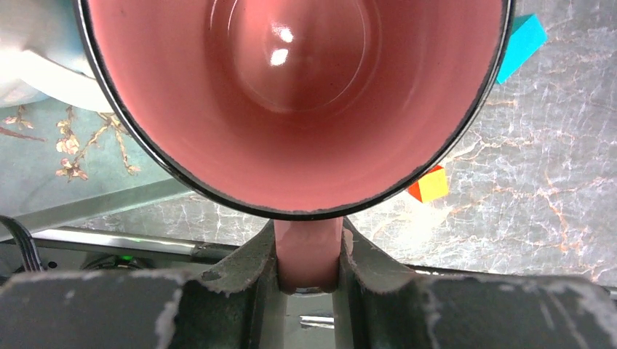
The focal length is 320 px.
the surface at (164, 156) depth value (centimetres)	6.9
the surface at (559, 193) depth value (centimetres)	32.2
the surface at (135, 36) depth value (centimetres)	7.3
